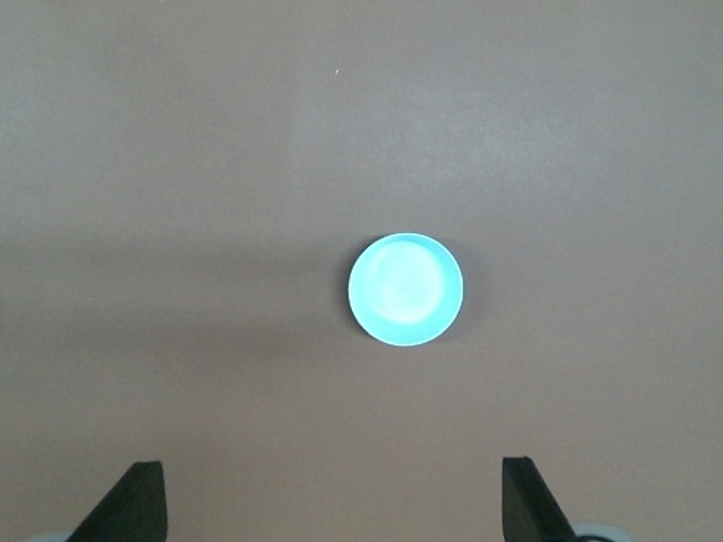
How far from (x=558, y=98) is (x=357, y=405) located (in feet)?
1.342

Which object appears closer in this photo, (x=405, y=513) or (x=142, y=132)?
(x=142, y=132)

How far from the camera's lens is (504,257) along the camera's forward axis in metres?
0.637

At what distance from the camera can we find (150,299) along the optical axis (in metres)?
0.648

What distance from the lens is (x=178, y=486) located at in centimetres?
67.8

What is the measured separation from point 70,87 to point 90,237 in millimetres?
162

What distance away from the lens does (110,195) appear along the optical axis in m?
0.632

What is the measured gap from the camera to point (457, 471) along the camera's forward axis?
0.672 m

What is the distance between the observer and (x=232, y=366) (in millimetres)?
657

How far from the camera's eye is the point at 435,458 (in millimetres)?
670

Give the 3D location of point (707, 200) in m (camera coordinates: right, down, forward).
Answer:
(0.385, -0.079, 0.624)

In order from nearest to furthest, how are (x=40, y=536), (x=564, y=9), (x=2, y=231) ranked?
1. (x=564, y=9)
2. (x=2, y=231)
3. (x=40, y=536)

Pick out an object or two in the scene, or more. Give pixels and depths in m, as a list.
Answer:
- blue bowl (405,290): 0.625 m

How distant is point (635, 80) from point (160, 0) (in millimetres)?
516

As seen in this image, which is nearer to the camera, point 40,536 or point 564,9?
point 564,9

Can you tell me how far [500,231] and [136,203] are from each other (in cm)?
40.3

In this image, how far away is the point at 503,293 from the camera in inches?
25.29

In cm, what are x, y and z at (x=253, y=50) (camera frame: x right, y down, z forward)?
(-11.5, -23.5, 60.7)
